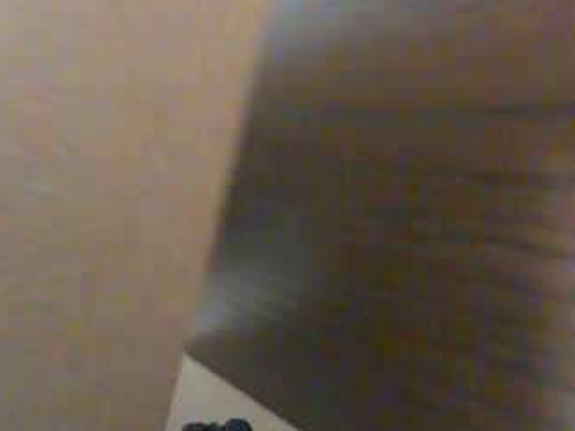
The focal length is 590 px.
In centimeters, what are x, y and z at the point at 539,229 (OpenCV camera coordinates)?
(4.3, 0.3, 10.5)

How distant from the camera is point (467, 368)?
12.3cm

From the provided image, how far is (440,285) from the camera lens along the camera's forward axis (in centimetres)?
12.6

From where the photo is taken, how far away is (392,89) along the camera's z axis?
5.02 inches

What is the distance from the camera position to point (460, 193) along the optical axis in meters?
0.118

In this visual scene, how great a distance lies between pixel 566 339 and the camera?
0.342ft

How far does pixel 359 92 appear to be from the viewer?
0.136m

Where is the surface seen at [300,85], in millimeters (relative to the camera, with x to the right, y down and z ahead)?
(3, -33, 153)

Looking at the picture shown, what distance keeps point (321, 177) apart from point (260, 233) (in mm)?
38

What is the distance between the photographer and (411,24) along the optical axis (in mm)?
120

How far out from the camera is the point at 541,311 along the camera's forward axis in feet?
0.351

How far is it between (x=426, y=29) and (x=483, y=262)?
46 millimetres

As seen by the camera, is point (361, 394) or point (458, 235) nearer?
point (458, 235)

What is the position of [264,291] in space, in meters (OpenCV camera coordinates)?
(-0.008, 0.024, 0.188)

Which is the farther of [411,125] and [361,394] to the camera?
[361,394]

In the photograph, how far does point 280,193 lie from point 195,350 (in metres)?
0.107

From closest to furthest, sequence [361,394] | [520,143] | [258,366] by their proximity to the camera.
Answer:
[520,143], [361,394], [258,366]

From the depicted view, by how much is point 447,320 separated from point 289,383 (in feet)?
0.245

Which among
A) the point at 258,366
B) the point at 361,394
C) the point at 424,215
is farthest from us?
the point at 258,366

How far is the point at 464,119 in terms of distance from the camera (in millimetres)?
114

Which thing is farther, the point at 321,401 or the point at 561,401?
the point at 321,401

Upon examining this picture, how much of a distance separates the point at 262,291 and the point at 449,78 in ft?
0.319

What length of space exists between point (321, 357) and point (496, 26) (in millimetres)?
99
